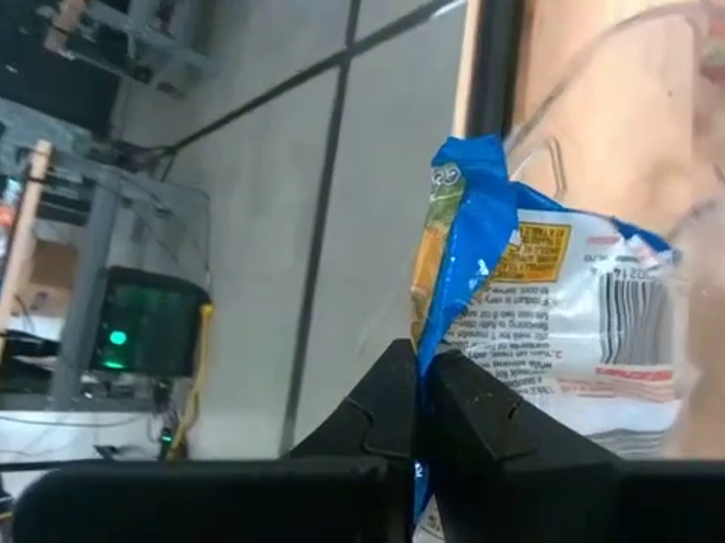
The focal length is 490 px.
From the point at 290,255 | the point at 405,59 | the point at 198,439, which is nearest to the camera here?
the point at 405,59

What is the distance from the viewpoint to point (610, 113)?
0.238m

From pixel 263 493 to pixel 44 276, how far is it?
308.4 centimetres

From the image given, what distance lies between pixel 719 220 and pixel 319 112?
6.868 feet

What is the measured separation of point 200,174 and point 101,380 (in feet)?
4.342

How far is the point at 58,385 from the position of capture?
2338 mm

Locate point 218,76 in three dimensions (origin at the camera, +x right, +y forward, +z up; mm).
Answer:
(-920, 3154, 1250)

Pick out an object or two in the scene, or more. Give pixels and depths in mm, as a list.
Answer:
- blue snack bag (556, 323): 105 mm

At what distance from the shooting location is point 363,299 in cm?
168.9

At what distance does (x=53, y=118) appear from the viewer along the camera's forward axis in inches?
142.33

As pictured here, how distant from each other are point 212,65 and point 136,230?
3.990ft

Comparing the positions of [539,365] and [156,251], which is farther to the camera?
[156,251]

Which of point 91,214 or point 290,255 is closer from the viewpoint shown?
point 290,255

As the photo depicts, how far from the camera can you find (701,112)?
0.206m

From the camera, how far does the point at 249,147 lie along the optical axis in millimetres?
2590

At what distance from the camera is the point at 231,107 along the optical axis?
2.888 meters

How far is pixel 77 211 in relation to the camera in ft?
8.725

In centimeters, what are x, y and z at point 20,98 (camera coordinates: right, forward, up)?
(-237.3, 344.6, 120.1)
